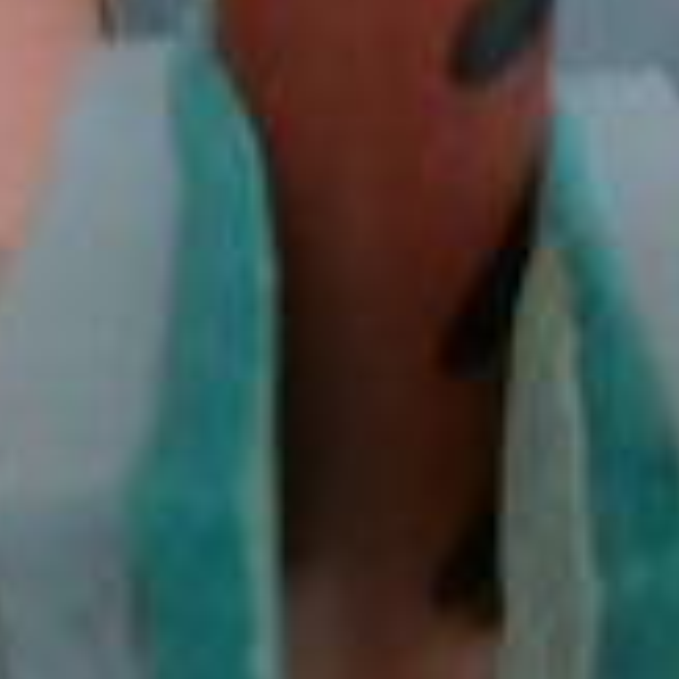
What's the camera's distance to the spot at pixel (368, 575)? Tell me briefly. I'd estimate 81 mm.
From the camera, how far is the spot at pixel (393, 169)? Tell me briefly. Close to 71 mm.
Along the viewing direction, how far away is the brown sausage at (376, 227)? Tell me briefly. 72 mm from the camera.
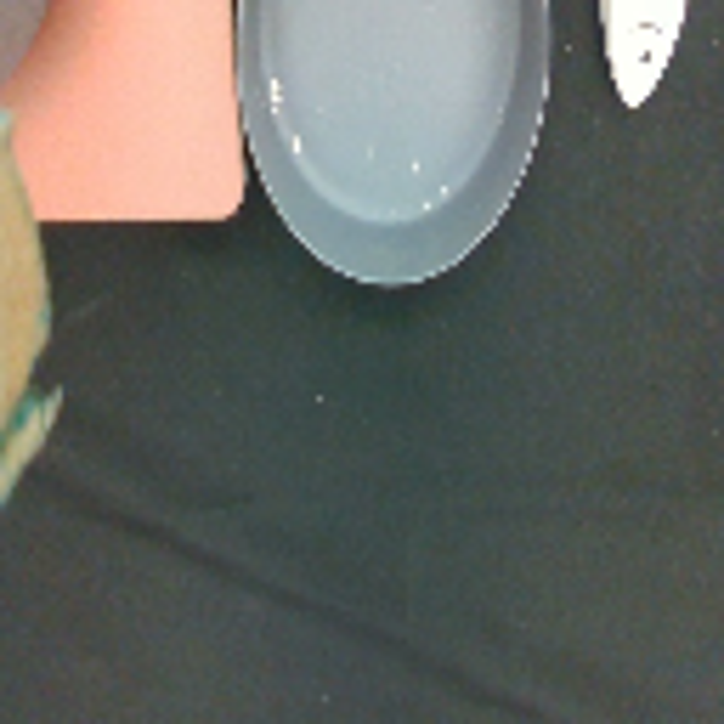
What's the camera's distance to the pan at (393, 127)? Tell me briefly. I'd estimate 302 mm.
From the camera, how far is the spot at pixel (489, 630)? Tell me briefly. Close to 385 mm.
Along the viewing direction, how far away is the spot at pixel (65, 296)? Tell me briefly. 327 mm from the camera.
